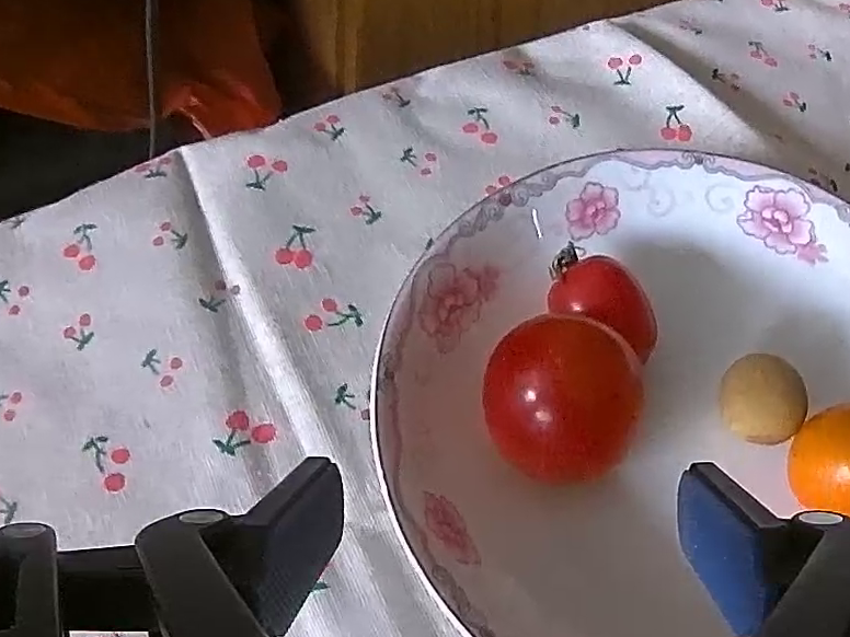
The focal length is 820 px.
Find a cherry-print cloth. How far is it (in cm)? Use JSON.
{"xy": [26, 339], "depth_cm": 22.6}
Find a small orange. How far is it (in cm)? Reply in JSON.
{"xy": [848, 460], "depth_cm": 19.6}
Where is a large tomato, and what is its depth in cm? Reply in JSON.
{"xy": [563, 396], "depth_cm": 19.1}
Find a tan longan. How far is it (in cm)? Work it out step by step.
Pixel: (762, 396)
Opposite edges: (763, 354), (763, 444)
Span in pixels = 444 - 354 = 90 px
Real span ≈ 2.5 cm
Depth = focal length * real span / span in pixels = 820 * 2.5 / 90 = 22.8 cm
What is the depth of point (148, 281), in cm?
24.4
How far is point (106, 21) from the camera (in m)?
0.331
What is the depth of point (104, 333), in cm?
23.2
